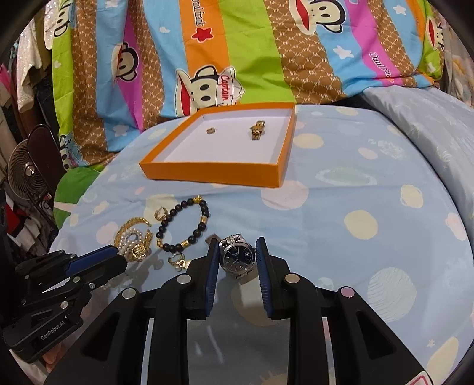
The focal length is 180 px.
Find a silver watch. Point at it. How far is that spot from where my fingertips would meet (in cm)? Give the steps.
Where the fingertips would meet: at (239, 249), depth ~ 12.9 cm
Silver watch: at (237, 258), depth ~ 11.6 cm
Forward = object depth - fingertip depth = 11.6 - 12.9 = -1.3 cm
Right of the fingertips ~ -0.1 cm
Down from the fingertips ~ 0.2 cm
Straight-line distance = sqrt(forward**2 + right**2 + down**2) = sqrt((-1.3)**2 + (-0.1)**2 + 0.2**2) = 1.3 cm
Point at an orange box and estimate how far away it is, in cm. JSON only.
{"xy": [225, 173], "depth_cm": 20.1}
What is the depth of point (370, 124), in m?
0.254
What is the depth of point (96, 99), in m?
0.411
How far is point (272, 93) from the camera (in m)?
0.438
